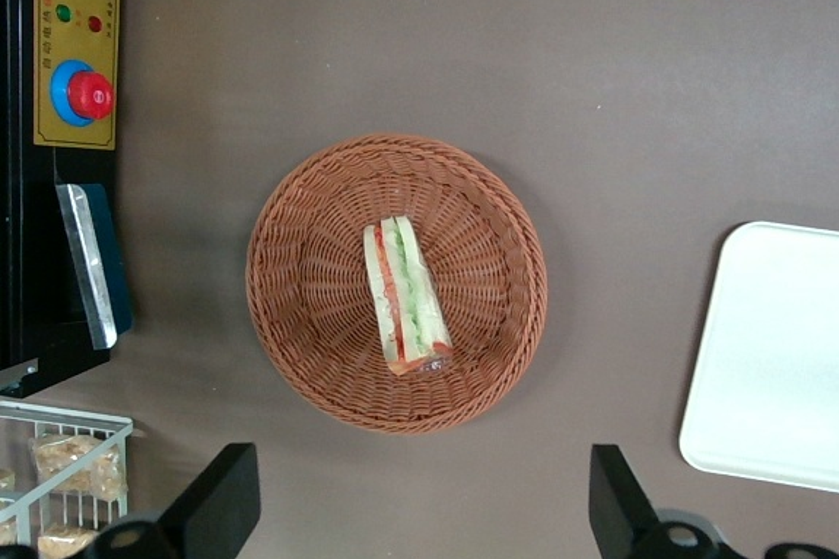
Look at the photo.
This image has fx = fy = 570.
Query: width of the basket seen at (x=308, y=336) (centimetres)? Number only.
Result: 29.1
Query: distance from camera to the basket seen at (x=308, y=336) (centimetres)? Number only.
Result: 59.6
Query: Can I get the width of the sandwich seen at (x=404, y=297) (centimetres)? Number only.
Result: 5.4
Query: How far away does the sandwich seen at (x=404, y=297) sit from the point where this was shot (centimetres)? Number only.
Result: 50.0
